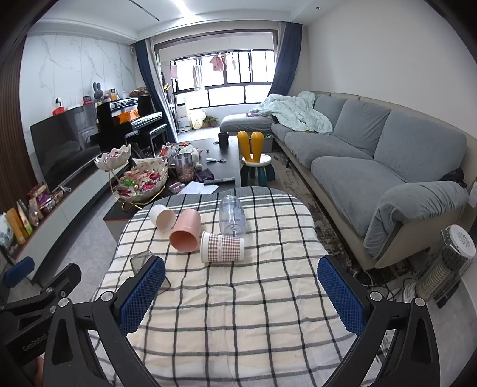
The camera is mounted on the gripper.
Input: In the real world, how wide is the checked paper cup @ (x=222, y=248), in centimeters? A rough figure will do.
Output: approx. 6 centimeters
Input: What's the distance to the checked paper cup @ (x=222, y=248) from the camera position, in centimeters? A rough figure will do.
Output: approx. 38 centimeters
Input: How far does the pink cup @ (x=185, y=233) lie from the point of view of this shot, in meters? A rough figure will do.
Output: approx. 0.44 meters
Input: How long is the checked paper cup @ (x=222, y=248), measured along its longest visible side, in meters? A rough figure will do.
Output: approx. 0.10 meters
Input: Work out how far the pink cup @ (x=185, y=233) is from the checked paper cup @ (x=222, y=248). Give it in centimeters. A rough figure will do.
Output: approx. 12 centimeters
